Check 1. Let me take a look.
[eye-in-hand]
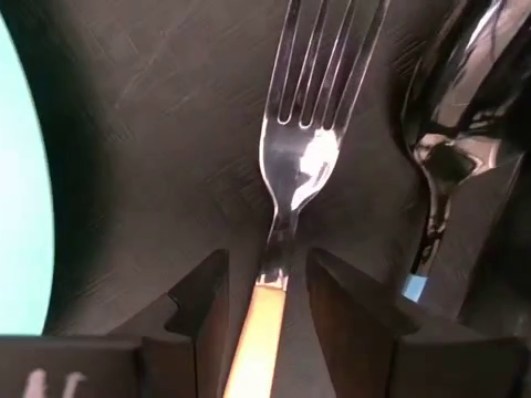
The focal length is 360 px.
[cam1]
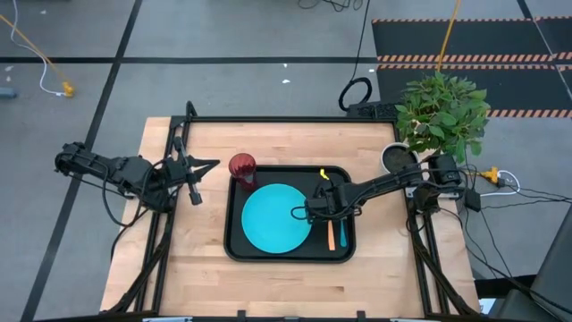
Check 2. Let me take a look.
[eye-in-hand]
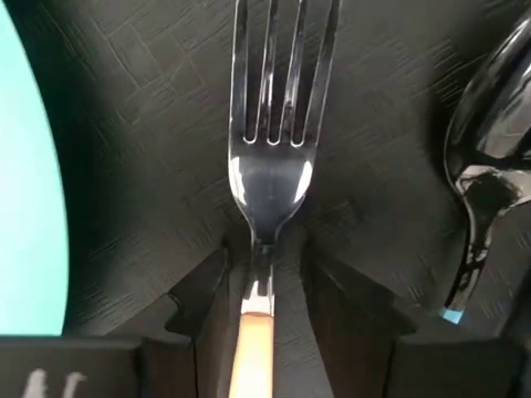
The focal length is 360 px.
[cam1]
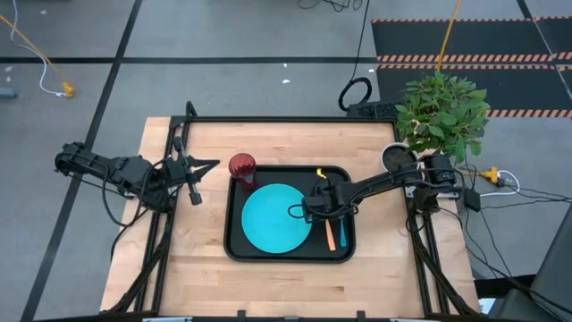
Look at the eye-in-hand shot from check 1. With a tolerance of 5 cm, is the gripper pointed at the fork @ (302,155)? yes
